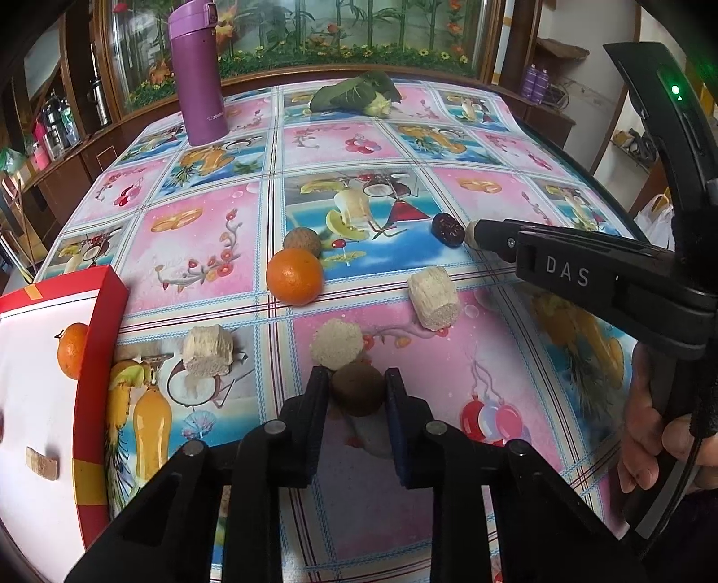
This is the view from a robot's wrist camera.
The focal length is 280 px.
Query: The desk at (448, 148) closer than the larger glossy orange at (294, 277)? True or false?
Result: false
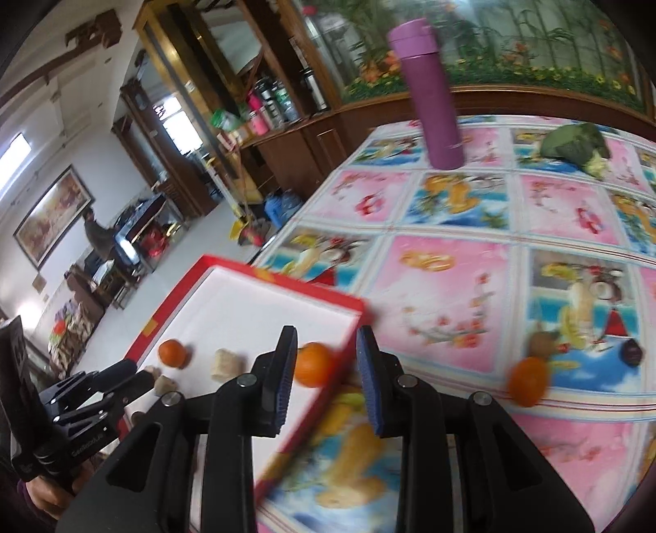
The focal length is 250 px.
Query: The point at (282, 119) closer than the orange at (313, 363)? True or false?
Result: false
